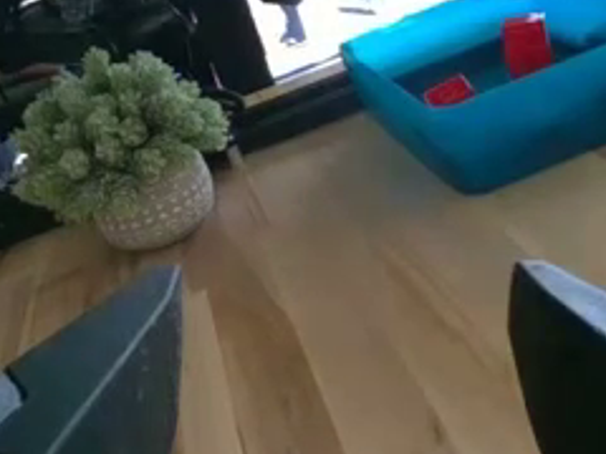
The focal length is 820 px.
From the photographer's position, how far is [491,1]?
2.410ft

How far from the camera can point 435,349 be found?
0.406 metres

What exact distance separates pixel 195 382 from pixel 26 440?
1.274 feet

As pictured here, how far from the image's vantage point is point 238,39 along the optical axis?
0.984 metres

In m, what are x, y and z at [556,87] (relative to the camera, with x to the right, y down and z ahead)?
(0.158, -0.088, 0.511)

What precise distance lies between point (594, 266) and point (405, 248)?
11.5cm

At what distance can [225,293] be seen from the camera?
1.712ft

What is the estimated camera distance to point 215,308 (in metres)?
0.506

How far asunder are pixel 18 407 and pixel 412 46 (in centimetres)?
70.5

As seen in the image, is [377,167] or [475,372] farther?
[377,167]

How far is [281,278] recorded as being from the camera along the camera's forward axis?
1.693ft

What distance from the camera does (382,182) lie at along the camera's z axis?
0.593 m

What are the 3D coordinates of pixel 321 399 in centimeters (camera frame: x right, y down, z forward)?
(0.9, 8.1, 39.8)

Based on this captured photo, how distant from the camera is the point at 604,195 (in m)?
0.480

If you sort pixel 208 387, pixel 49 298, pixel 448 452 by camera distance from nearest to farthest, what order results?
1. pixel 448 452
2. pixel 208 387
3. pixel 49 298

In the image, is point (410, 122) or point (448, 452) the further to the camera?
point (410, 122)

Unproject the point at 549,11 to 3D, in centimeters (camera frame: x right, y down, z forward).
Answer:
(21.5, -18.9, 71.0)

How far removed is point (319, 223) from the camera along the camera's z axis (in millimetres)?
568

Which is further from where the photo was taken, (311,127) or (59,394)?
(311,127)

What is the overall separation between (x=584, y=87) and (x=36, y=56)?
0.486 metres

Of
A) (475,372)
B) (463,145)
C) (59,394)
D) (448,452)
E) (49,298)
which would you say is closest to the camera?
(59,394)

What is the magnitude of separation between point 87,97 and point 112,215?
0.280 ft

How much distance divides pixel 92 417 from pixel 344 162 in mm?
585
